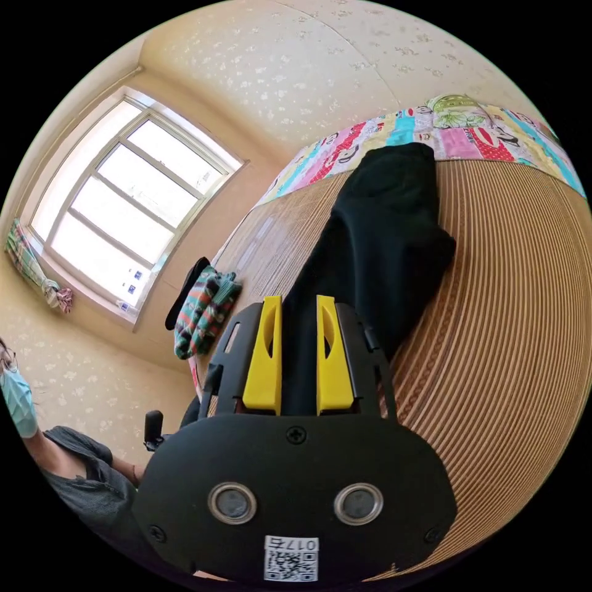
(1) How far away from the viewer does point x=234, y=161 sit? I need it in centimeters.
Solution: 132.0
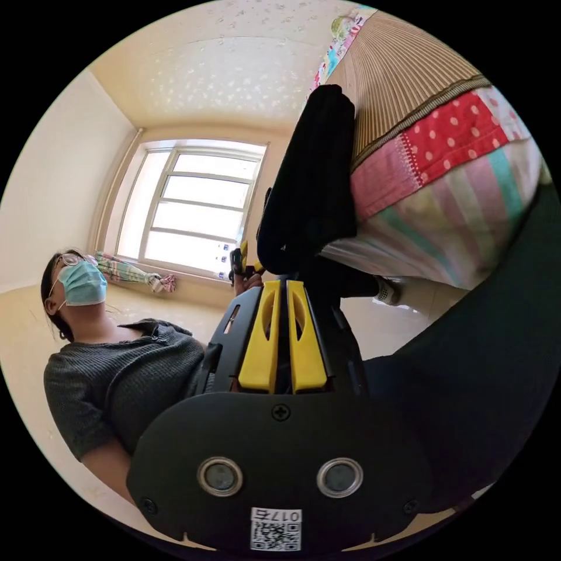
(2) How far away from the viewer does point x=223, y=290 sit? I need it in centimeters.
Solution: 192.0
